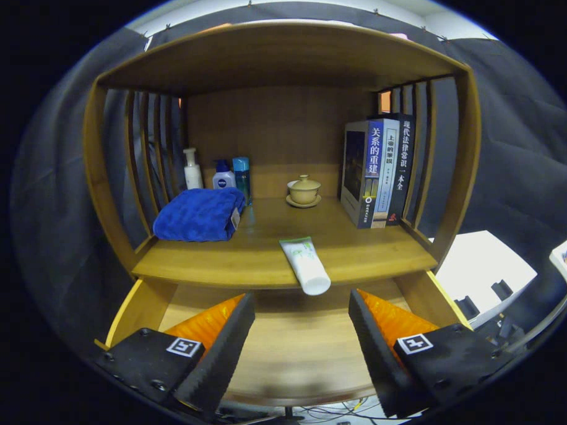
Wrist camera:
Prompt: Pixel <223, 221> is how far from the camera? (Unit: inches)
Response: Pixel <223, 221> is at a depth of 14.2 in.

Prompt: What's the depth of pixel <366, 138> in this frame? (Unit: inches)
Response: The z-distance from the camera to pixel <366, 138> is 12.8 in.

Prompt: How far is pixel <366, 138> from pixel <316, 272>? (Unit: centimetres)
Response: The distance of pixel <366, 138> from pixel <316, 272> is about 28.0 cm.

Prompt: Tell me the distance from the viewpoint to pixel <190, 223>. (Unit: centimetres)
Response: Pixel <190, 223> sits 35.6 cm from the camera.

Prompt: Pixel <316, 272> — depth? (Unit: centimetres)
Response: Relative to the camera, pixel <316, 272> sits at a depth of 24.1 cm.

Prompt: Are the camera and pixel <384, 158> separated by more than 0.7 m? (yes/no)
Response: No

